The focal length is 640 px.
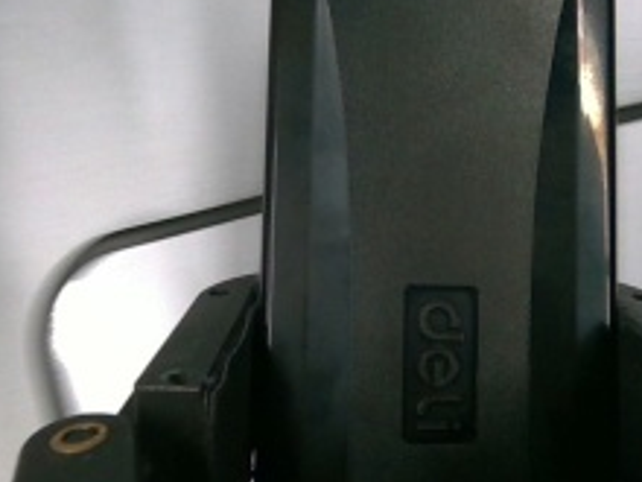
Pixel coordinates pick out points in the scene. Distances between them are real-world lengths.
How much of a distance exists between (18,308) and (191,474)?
0.223 ft

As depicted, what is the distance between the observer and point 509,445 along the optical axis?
0.07 meters

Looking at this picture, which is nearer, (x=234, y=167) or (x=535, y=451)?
(x=535, y=451)

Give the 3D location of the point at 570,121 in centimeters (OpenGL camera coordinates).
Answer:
(3.0, 1.5, -7.6)

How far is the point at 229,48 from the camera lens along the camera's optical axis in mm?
123

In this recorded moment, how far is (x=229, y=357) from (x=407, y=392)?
0.02 metres

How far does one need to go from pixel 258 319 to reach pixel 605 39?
0.06 metres

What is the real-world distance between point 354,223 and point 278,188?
10 mm

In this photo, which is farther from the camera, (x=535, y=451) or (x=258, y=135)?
(x=258, y=135)

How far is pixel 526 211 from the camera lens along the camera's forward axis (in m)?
0.08

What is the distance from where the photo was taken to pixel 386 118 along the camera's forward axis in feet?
0.26

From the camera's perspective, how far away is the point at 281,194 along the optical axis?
3.11 inches

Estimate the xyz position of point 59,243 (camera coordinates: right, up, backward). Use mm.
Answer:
(-47, -1, -118)

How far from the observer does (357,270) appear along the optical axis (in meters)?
0.08

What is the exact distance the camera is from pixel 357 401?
75mm

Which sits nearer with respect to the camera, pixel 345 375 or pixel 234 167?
pixel 345 375

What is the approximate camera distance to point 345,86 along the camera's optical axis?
7.8 cm

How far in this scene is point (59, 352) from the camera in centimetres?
11.3

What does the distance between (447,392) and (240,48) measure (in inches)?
3.10

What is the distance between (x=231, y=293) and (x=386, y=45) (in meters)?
0.04

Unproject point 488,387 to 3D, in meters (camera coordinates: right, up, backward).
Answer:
(0.020, -0.017, -0.074)
